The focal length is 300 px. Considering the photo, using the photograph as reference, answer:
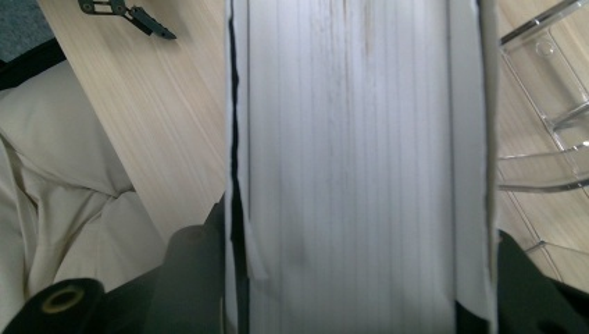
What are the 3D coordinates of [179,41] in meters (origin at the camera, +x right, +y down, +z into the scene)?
(-0.108, -0.121, 0.287)

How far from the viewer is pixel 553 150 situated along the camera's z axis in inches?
10.10

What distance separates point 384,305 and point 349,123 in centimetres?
4.1

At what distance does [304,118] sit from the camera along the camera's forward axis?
0.068 m

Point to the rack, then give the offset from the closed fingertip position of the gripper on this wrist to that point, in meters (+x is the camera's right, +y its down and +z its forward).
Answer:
(549, 105), offset (0.212, -0.062, 0.146)

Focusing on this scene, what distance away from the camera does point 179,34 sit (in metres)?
0.287

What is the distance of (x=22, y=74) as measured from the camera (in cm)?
44.5

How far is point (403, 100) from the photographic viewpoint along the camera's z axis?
0.215ft

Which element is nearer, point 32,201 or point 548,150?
point 548,150

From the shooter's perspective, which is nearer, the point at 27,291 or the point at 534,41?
the point at 534,41

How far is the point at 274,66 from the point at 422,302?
0.061 meters

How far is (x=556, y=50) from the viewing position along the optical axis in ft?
0.848

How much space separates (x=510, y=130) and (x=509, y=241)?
238mm

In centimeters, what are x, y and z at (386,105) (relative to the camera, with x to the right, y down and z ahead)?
(2.1, -1.4, 6.6)

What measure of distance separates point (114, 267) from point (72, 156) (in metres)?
0.146

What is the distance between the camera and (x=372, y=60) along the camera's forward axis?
0.066 metres

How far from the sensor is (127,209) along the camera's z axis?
0.391 m

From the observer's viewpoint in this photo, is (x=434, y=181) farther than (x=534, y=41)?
No
